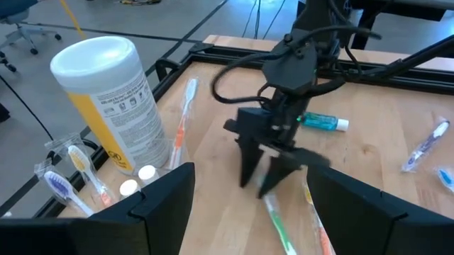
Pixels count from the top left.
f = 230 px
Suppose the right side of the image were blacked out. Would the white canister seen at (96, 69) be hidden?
no

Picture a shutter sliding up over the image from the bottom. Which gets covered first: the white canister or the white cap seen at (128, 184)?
the white cap

